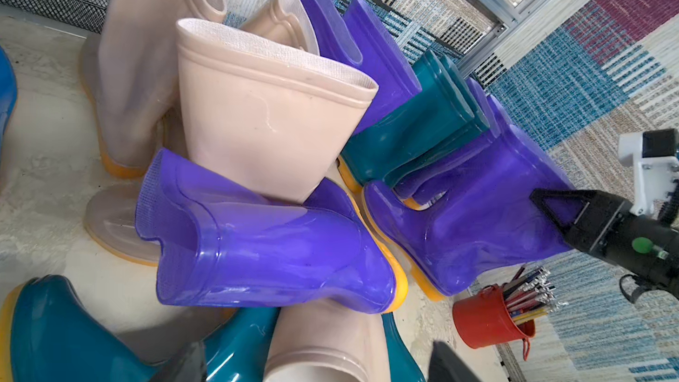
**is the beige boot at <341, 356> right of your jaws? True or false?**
true

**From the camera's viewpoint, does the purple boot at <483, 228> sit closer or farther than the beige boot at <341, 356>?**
farther

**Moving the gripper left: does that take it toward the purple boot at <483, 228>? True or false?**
false

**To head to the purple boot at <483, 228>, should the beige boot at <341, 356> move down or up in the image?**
up

